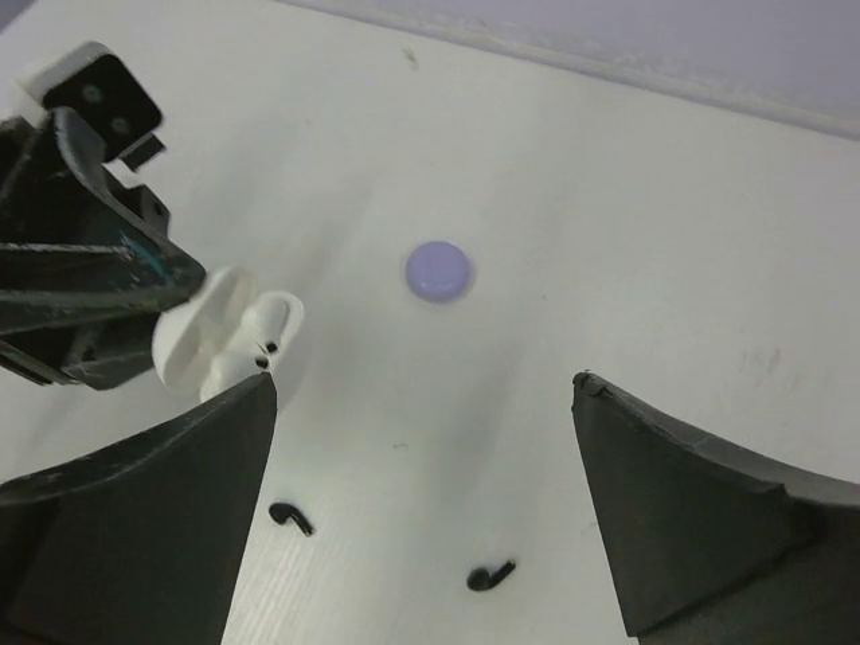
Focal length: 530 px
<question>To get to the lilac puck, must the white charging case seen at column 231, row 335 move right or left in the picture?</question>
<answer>Right.</answer>
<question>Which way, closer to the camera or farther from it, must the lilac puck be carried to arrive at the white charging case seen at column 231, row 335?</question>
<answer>Closer.</answer>
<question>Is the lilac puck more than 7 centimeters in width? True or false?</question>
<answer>False.</answer>
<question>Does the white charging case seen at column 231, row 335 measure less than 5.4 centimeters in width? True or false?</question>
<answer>True.</answer>
